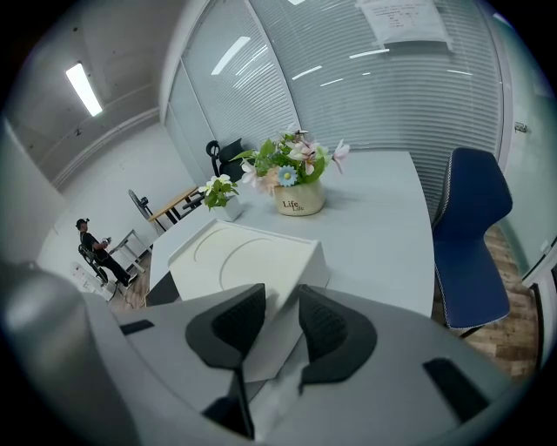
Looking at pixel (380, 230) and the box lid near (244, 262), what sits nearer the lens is the box lid near (244, 262).
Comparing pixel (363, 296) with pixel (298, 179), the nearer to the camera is pixel (363, 296).
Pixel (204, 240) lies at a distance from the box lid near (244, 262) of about 12.8 centimetres.
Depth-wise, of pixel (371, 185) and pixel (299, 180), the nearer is pixel (299, 180).
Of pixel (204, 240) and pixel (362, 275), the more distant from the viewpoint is pixel (204, 240).
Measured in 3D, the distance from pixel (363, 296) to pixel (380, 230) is 12.3 centimetres.
